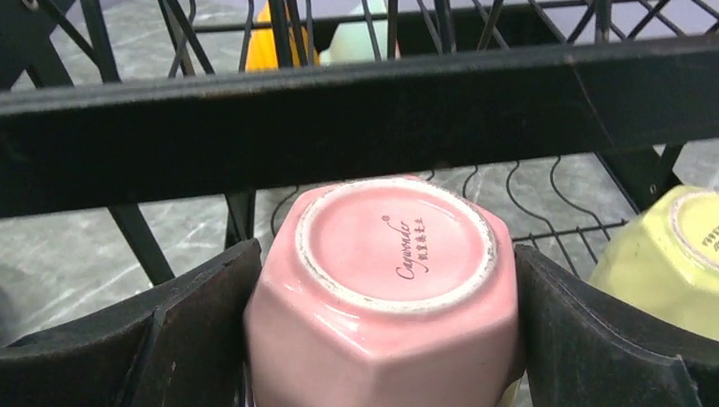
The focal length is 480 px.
> What's the range from the camera to the point at [104, 169]? Report lengths in inches. Round it. Answer in a sentence.
That's 3 inches.
> Which one is farther, camera-wise: the point at [316, 37] or the point at [650, 84]? Answer in a sentence.
I'd go with the point at [316, 37].
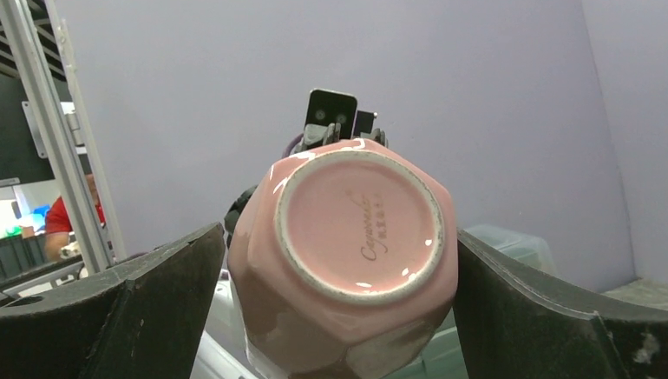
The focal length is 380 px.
> What's the range from the camera to the point at [527, 221]? Report lengths in inches. Round it. Answer in a sentence.
That's 31 inches.
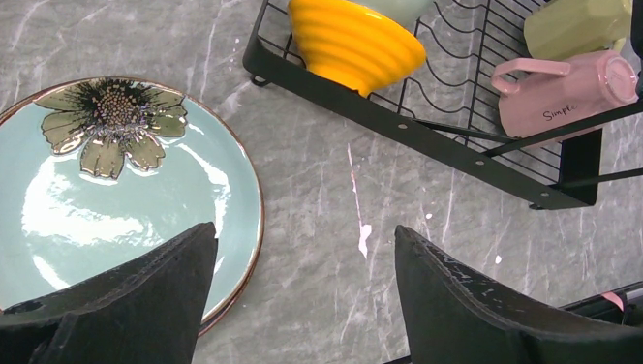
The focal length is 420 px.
> What's the range from the camera to the point at [437, 190]? Report lengths in inches. Round it. Answer in a sentence.
That's 18 inches.
